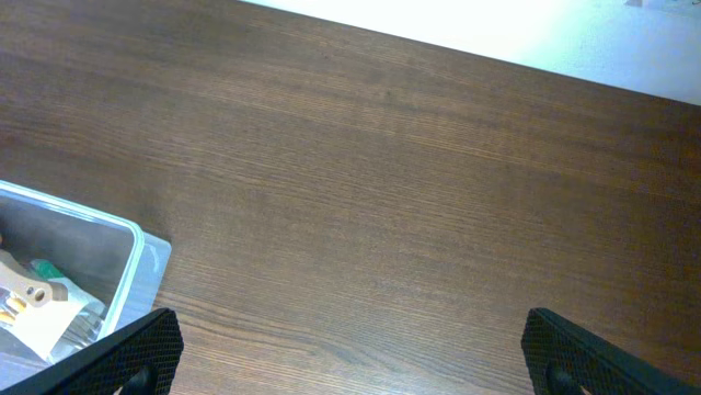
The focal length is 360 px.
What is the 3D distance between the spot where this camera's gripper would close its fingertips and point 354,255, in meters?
0.333

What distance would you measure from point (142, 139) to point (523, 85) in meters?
0.510

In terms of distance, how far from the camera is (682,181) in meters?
0.483

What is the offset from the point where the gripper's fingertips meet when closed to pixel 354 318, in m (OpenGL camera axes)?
(0.008, -0.106, -0.315)

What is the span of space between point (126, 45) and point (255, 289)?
1.179ft

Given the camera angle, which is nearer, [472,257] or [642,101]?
[472,257]

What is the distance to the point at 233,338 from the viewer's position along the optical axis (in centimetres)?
39.5

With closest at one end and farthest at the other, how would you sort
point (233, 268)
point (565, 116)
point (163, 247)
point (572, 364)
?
point (572, 364), point (163, 247), point (233, 268), point (565, 116)

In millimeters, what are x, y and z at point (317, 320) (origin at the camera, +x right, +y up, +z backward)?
(-34, -142, -406)

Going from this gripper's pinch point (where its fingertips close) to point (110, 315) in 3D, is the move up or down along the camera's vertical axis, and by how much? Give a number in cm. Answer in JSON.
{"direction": "down", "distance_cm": 6.7}

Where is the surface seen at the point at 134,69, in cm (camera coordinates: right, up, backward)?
(-27.5, 16.3, -45.5)

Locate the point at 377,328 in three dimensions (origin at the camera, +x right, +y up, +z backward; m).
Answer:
(0.035, -0.152, -0.409)

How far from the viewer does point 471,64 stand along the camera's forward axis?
1.628 ft

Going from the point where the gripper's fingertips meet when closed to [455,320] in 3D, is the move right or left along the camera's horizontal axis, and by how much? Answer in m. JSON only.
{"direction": "right", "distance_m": 0.127}

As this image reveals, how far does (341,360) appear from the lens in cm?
39.9

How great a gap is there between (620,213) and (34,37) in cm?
79.7

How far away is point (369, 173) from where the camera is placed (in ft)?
1.474

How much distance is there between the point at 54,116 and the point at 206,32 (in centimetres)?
21.5

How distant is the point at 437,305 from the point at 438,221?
10.1 cm

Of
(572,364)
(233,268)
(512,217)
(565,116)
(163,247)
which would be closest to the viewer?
(572,364)

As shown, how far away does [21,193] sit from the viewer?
1.045 feet

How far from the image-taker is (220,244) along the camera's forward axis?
416 mm

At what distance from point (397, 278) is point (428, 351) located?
90 millimetres

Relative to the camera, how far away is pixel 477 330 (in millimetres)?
418

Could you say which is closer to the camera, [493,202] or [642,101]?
[493,202]

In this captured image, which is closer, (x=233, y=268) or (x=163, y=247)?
(x=163, y=247)

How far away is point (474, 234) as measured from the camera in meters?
0.443
